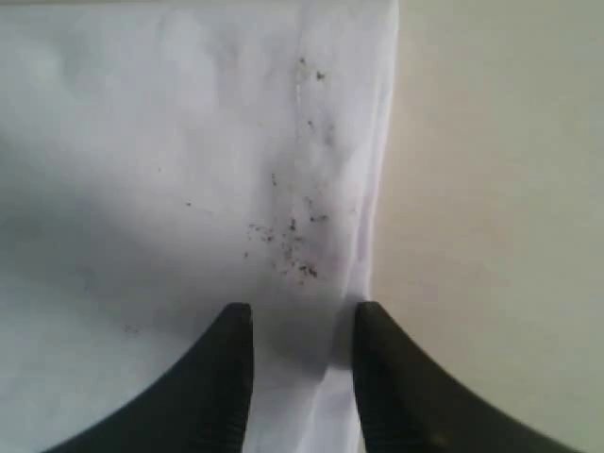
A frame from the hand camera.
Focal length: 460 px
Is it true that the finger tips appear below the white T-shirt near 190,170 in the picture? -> Yes.
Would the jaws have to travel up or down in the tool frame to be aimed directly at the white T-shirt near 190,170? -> Up.
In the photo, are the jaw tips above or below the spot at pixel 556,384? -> Above.
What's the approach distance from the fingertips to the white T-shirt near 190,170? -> 31 millimetres.
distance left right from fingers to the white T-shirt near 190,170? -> Left 33 millimetres.
